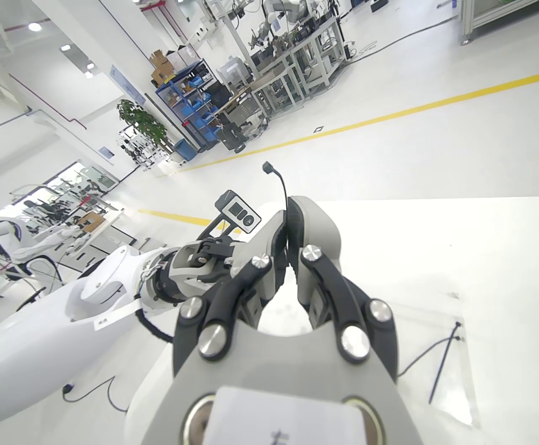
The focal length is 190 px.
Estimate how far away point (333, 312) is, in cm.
6.7
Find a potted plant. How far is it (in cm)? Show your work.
Position in the image: (132, 111)
Edges: (140, 133), (152, 116)
Span in pixels = sqrt((152 - 140)^2 + (133 - 116)^2) = 21 px
Actual span: about 52.7 cm
Depth = focal length * actual span / span in pixels = 190 * 52.7 / 21 = 476.8 cm
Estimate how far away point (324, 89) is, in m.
3.414
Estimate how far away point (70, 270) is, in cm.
256.1
